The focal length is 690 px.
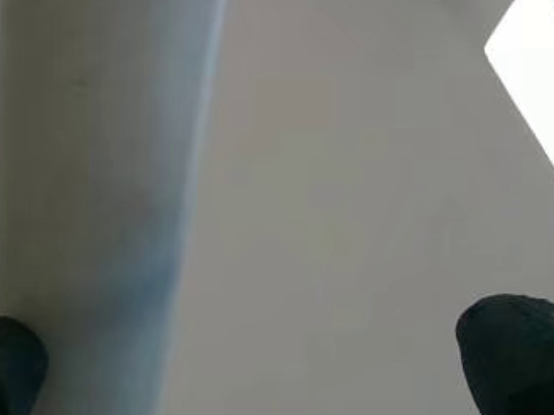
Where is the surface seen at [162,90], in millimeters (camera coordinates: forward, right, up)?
(89, -15, 15)

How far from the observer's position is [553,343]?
8.0 cm

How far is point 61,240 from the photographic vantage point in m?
0.090

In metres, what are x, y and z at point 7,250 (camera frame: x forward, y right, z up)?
(0.092, -0.038, -0.006)

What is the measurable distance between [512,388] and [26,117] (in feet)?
0.229

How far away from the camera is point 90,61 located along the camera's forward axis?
0.084 m

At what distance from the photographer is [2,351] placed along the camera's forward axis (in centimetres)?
7.9

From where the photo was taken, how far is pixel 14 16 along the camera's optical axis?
0.281 ft

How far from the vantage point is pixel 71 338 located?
0.095 meters

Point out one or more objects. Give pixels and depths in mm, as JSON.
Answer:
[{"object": "leg", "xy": [103, 112], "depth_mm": 86}]

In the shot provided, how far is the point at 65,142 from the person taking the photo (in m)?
0.087

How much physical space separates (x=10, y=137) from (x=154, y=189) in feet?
0.068

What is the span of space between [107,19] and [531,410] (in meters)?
0.068

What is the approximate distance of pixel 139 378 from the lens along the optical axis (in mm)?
104
